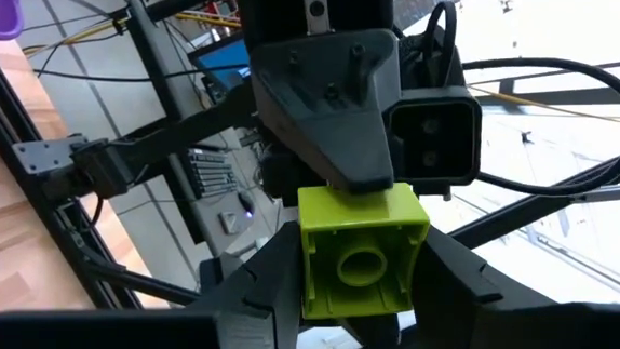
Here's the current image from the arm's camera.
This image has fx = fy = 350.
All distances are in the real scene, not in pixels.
Can you estimate how far the point at (x=403, y=119) is from the point at (x=112, y=115)? A rough figure will do.
=> 10 ft.
Can you estimate how far the point at (x=526, y=138) is from the point at (x=520, y=98)? A rough figure will do.
=> 4 ft.
Can you estimate how far the point at (x=616, y=10) is from the point at (x=436, y=319)? A rough figure will do.
=> 10 ft.
Relative to the camera, is the point at (x=526, y=138) nearer than the point at (x=297, y=309)? Reply YES or NO.
=> NO.
